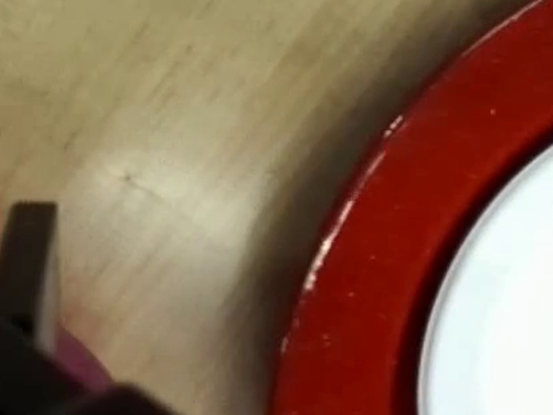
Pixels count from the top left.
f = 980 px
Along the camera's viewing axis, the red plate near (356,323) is 24.6 centimeters out.
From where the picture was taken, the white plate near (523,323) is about 27.0 centimeters away.
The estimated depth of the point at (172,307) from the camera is 25.6 centimeters.
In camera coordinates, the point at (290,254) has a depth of 26.0 centimeters.
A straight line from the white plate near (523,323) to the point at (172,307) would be 9.3 centimeters long.
